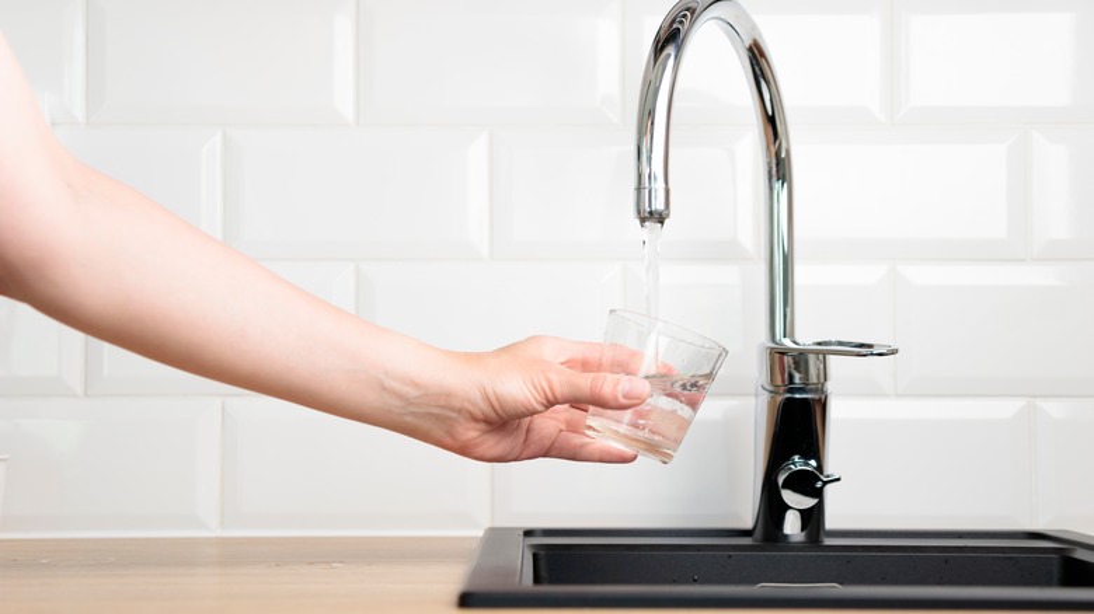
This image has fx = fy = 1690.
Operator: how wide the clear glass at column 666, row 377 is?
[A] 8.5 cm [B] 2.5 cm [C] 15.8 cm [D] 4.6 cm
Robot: [A]
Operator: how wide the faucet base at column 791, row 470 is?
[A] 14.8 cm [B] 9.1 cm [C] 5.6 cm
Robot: [C]
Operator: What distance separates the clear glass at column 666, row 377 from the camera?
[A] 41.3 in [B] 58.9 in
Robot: [A]
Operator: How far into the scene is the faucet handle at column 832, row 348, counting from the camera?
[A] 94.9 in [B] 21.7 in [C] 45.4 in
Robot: [C]
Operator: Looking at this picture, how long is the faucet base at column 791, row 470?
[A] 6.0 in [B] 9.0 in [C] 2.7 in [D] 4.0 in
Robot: [D]
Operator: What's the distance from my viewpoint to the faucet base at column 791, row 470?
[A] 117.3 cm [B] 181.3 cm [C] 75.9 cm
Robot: [A]
